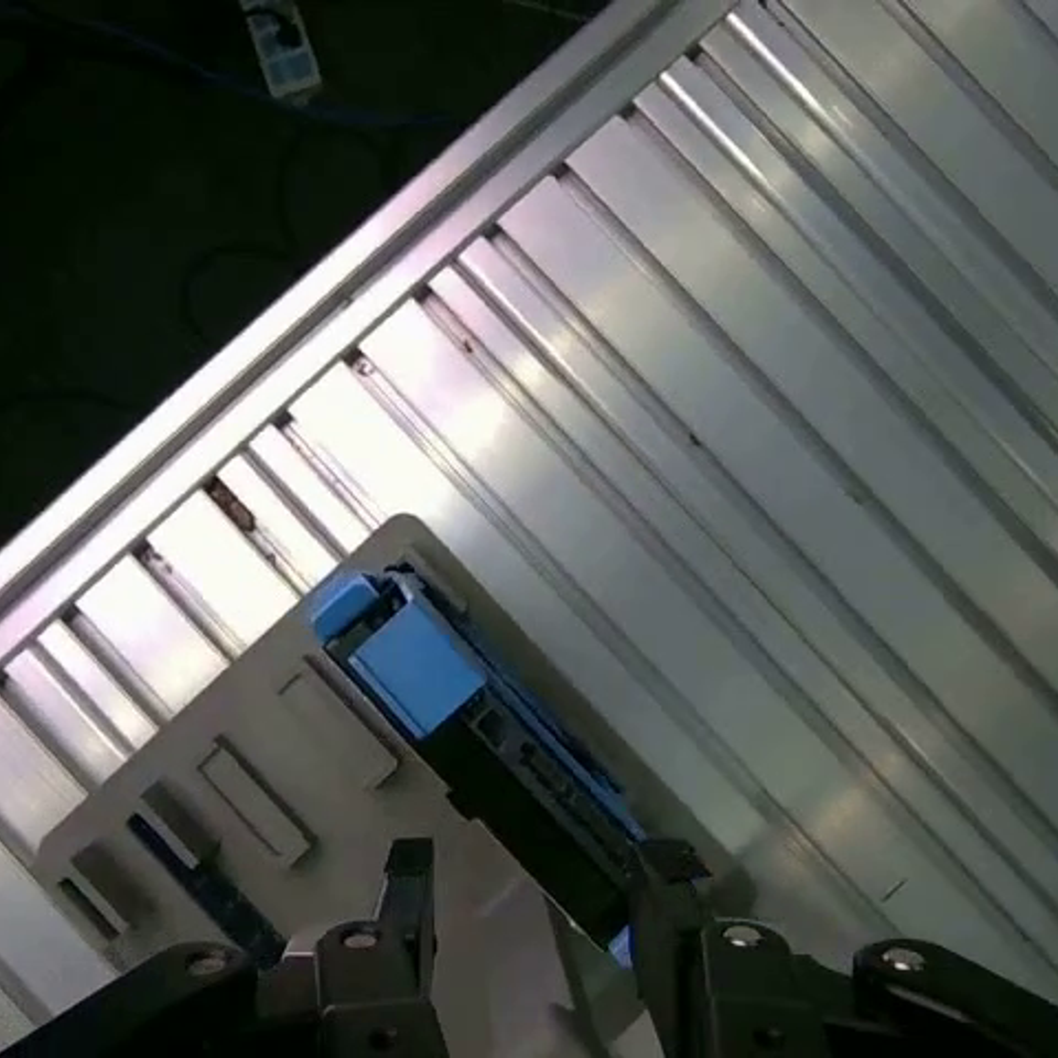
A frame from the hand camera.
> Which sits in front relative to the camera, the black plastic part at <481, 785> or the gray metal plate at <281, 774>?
The black plastic part, by the look of it.
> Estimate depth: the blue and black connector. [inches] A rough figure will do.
Depth: 8 in.
